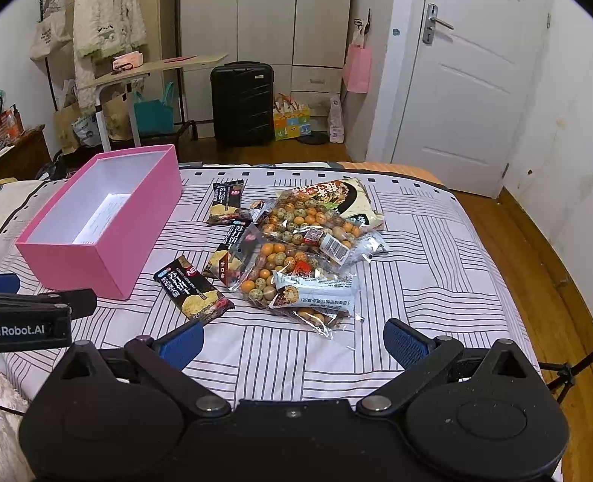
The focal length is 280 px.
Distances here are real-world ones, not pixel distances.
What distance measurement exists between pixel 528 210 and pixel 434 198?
1247 mm

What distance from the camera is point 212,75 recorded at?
4.307 feet

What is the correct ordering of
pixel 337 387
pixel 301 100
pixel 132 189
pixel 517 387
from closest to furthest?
pixel 517 387 < pixel 337 387 < pixel 132 189 < pixel 301 100

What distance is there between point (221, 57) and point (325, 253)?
89.0 cm

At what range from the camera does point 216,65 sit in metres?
1.413

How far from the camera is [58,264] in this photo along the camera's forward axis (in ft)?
0.936

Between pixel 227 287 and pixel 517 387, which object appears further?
pixel 227 287

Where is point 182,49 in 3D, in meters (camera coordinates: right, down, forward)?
(-0.661, -1.144, 1.274)

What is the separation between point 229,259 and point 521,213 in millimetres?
1688

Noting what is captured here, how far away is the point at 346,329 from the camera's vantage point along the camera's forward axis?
32.0 cm

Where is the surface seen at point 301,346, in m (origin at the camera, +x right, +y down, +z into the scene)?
(0.005, 0.119, 0.304)

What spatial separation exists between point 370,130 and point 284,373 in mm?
1287

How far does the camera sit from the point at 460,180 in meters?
1.427

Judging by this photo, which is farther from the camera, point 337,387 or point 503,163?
point 503,163

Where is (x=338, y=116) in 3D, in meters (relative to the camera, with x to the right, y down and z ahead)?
(0.267, -0.796, 1.670)

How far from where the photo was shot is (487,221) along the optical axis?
4.299 ft

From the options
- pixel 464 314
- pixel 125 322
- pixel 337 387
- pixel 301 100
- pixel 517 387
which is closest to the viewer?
pixel 517 387

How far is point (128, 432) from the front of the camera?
0.038 metres

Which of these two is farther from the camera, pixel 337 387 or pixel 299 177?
pixel 299 177

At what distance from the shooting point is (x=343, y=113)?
1.689 meters

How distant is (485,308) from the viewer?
13.66 inches

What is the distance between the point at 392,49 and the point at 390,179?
853 millimetres

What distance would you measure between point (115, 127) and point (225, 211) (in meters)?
1.389
